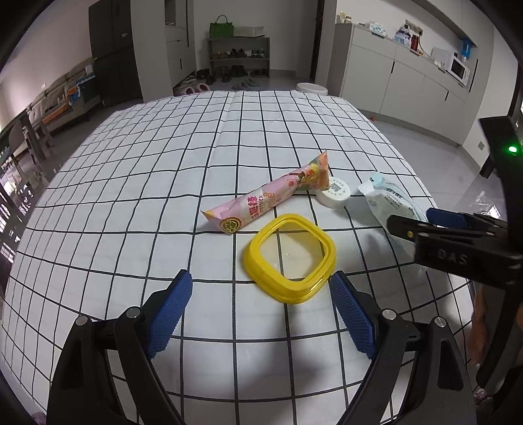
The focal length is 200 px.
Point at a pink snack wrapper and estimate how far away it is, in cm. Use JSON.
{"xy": [233, 214], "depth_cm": 16.4}
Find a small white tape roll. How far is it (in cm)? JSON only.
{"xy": [336, 195], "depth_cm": 20.0}
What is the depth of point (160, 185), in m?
0.22
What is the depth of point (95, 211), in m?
0.19
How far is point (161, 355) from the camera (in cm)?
10.9
